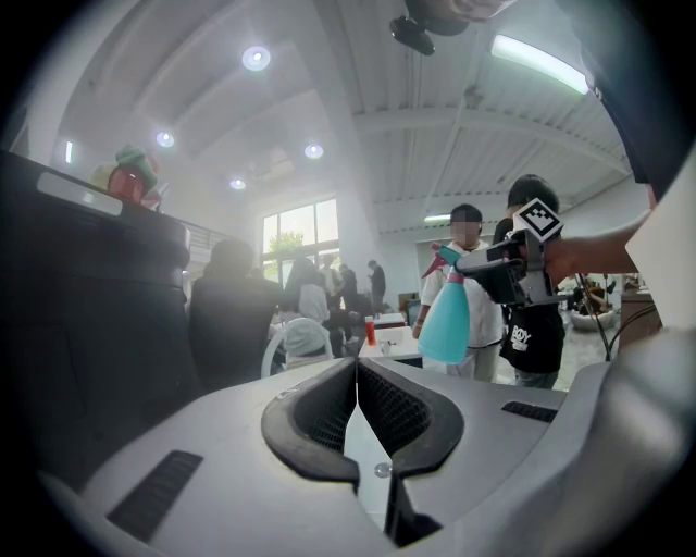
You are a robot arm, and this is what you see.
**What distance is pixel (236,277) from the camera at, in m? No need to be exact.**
0.75

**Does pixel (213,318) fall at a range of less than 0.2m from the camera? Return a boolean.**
False

